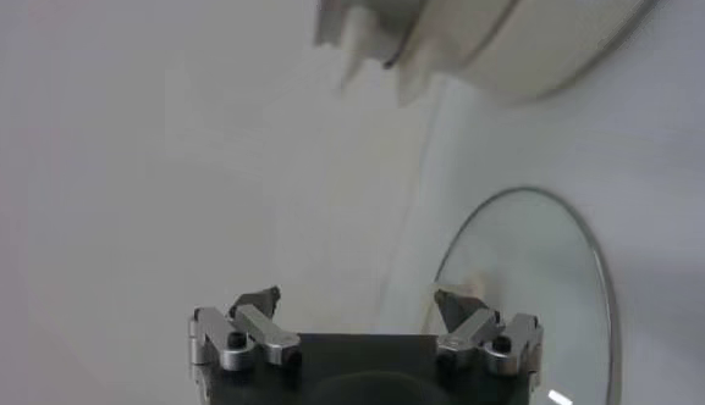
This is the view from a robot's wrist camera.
### Estimate how far pixel (504, 9) lies from pixel (387, 87) in the physical scene. Answer in centimetres.
40.6 centimeters

### If you stretched a string from pixel (438, 157) straight to pixel (689, 311), how long would it be (centimetres)?
43.2 centimeters

### Guess how far pixel (504, 9) is from the lens. Answer in centimetres.
28.4 centimeters

### How far into the scene is pixel (438, 157), counting from the camera (centimetres)?
62.1 centimeters

